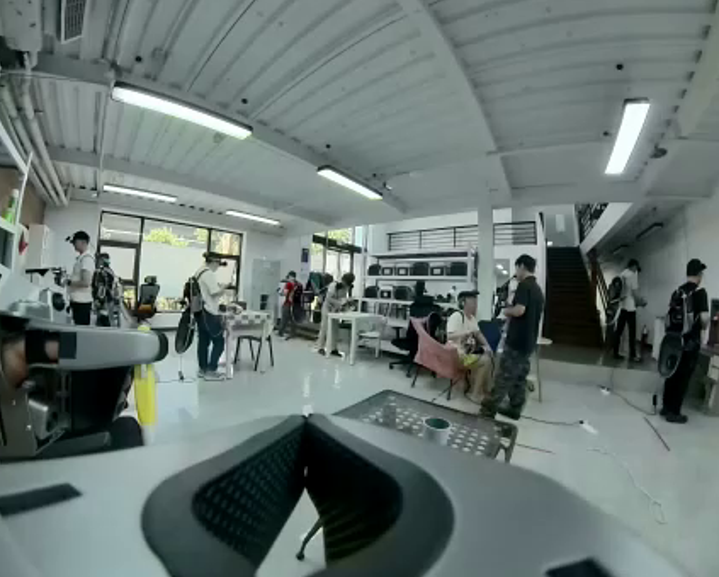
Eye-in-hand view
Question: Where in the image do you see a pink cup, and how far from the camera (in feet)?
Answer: There isn't a pink cup in this view.

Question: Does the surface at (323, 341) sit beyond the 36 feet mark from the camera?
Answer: No.

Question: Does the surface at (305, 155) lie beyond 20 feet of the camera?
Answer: No.

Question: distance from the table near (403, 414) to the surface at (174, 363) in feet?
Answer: ~10.2 feet

